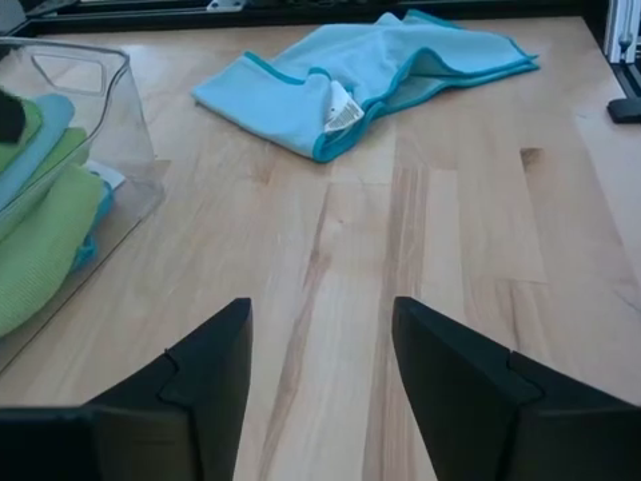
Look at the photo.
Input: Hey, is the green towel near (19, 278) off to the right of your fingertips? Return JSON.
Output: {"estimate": false}
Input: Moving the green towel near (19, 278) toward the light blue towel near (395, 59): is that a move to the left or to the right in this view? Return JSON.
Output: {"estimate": "right"}
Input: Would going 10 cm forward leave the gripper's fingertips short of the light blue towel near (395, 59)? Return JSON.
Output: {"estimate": true}
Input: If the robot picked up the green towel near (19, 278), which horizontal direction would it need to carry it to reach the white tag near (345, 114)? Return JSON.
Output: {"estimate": "right"}
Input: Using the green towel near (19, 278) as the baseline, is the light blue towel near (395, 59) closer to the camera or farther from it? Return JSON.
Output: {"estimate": "farther"}
